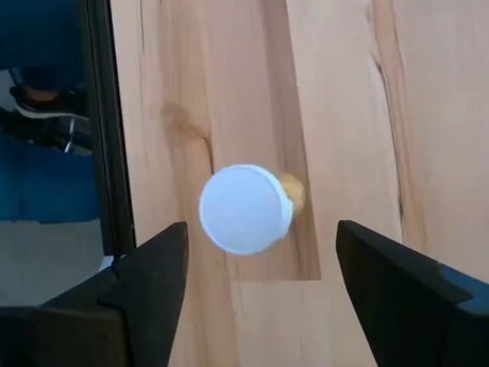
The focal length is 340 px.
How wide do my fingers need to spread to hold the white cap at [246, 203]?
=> 2.7 centimetres.
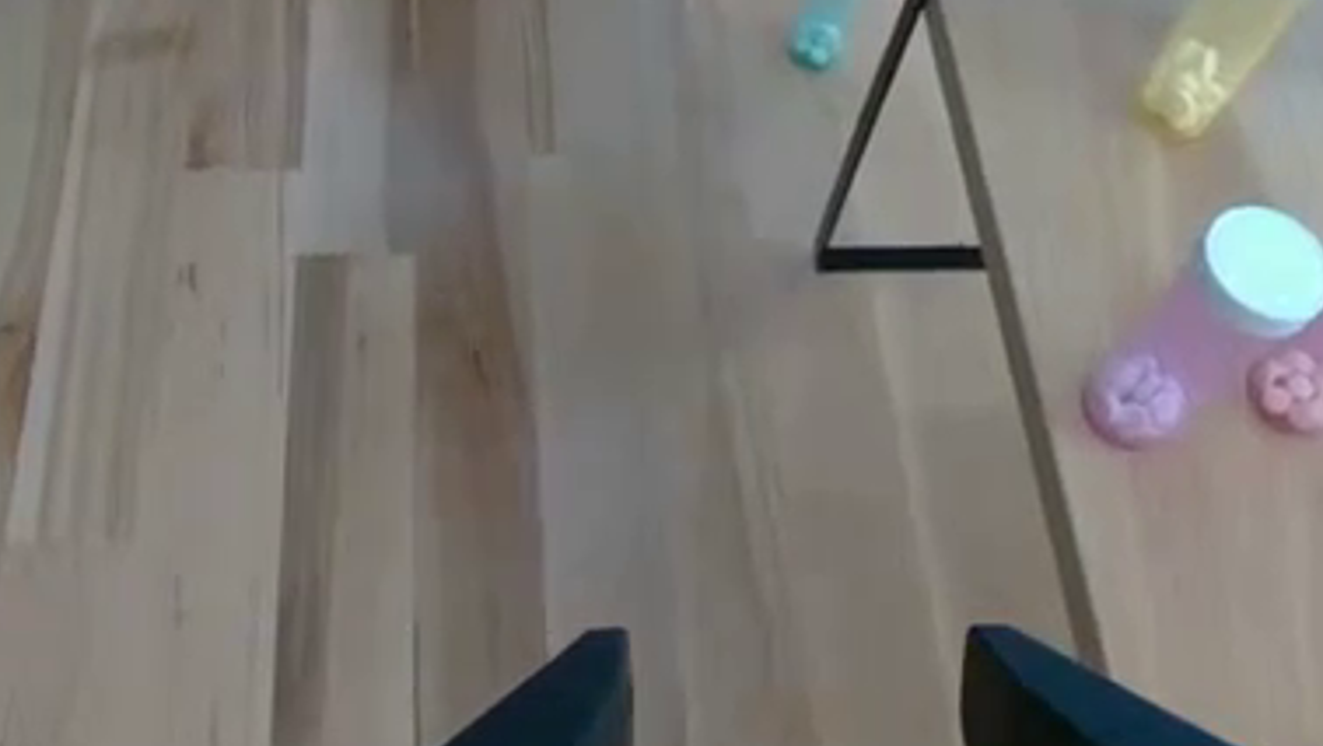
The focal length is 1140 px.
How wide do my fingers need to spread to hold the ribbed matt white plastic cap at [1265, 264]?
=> 2.6 centimetres.
